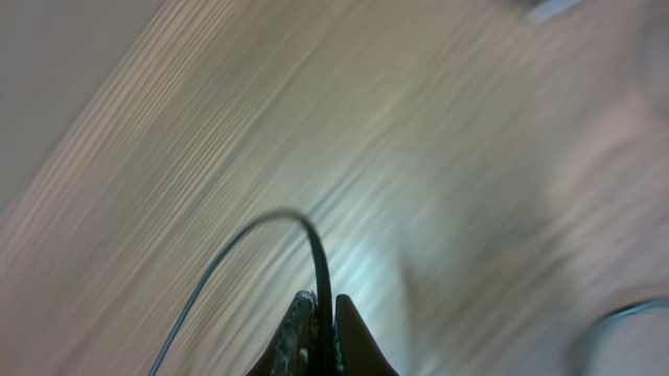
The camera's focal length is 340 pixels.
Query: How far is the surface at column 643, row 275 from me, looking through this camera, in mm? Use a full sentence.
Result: Along the camera's viewing axis, the surface at column 643, row 275 is 197 millimetres out.
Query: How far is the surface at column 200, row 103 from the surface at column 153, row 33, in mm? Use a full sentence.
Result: The distance from the surface at column 200, row 103 to the surface at column 153, row 33 is 101 millimetres.
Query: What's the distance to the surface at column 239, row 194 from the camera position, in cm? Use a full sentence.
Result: The surface at column 239, row 194 is at a depth of 27.0 centimetres.
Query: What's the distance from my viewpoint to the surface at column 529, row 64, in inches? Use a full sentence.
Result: The camera is separated from the surface at column 529, row 64 by 9.3 inches.
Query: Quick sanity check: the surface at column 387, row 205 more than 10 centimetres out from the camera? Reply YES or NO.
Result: YES
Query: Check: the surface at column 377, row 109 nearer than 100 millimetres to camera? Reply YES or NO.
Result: NO
